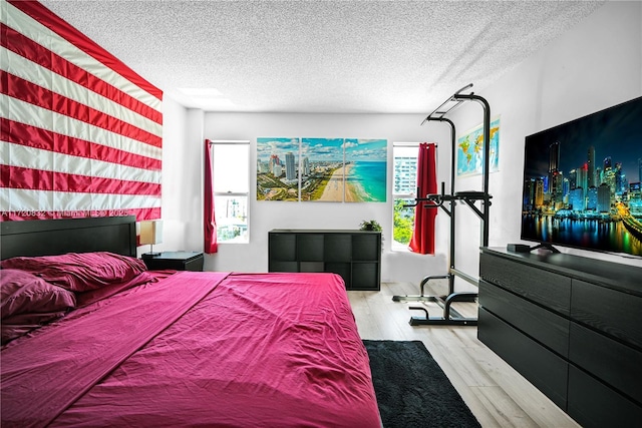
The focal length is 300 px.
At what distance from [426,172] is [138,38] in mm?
3753

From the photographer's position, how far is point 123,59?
2859mm

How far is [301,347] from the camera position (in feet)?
4.02

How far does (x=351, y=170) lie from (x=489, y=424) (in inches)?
134

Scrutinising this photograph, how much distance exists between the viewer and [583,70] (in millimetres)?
2184

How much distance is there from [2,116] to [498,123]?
13.7 ft

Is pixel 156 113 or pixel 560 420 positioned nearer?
pixel 560 420

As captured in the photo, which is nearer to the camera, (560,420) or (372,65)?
(560,420)

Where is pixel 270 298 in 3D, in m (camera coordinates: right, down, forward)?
(-0.32, 0.53, 1.88)

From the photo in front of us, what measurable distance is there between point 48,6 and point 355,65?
7.91 feet

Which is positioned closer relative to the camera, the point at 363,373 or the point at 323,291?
the point at 363,373

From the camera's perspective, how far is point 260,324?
146cm

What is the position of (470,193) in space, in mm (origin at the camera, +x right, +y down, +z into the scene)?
(1374, -184, 2719)

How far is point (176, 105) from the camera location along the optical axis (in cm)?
403

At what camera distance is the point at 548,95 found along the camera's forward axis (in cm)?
252

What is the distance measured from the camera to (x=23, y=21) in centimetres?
194

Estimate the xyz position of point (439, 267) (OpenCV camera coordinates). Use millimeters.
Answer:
(1807, 808, 4512)

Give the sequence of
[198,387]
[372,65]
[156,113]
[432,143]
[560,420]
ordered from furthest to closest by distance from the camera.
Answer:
[432,143], [156,113], [372,65], [560,420], [198,387]

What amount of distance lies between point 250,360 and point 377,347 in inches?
62.0

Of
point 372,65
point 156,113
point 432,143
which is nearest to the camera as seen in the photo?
point 372,65

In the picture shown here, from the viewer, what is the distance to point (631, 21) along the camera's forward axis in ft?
6.08

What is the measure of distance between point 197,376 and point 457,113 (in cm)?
450

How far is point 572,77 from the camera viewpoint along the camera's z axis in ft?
7.47
